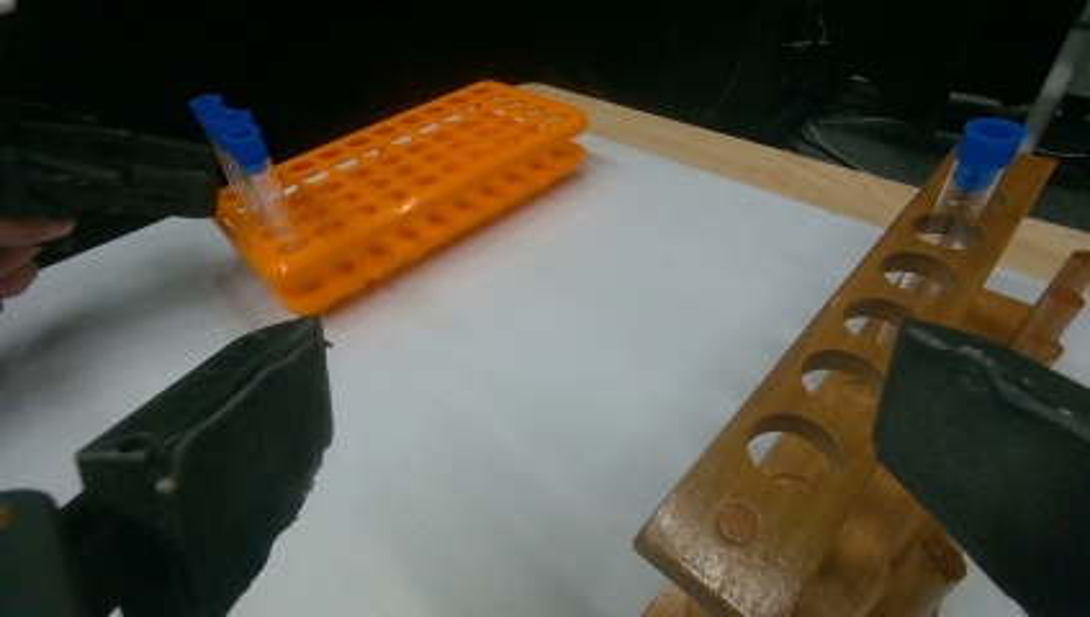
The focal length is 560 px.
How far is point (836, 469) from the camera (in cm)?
13.9
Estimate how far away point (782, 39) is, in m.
1.47
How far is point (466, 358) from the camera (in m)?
0.30
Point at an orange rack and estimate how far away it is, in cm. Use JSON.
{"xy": [402, 186], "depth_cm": 34.8}
